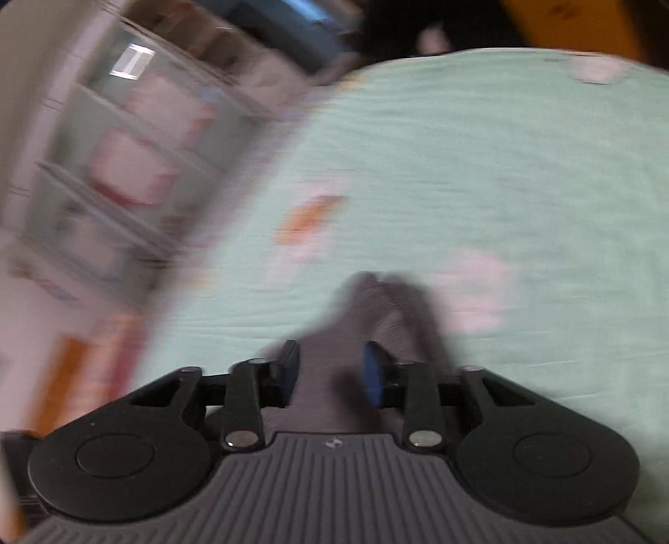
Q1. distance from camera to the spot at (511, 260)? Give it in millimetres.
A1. 113 mm.

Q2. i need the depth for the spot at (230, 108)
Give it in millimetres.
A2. 1919 mm.

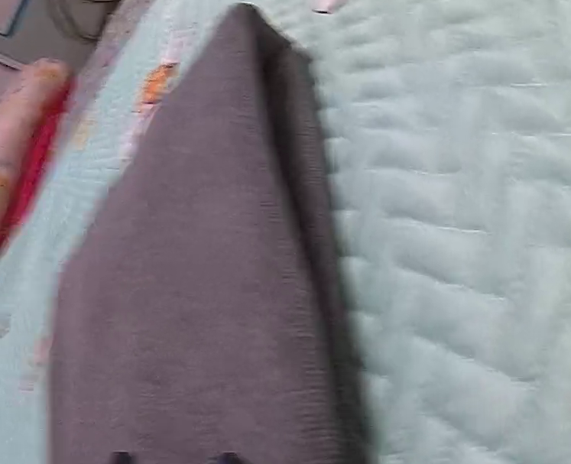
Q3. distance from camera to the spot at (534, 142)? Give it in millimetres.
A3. 127 mm.

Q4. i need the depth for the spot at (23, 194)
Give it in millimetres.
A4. 1429 mm.

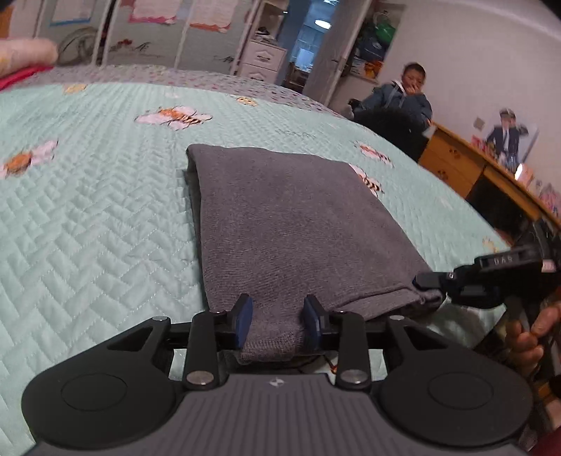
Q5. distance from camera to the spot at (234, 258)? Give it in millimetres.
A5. 170 mm.

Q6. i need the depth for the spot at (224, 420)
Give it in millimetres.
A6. 49 mm.

